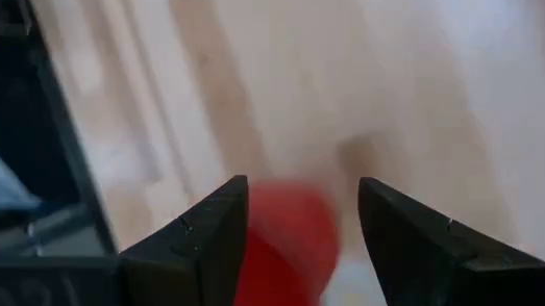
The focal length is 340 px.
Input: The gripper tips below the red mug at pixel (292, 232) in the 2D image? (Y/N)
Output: N
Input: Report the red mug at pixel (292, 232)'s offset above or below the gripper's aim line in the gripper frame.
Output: down by 2.3 inches
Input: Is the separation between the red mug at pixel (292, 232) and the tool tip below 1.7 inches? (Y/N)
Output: N
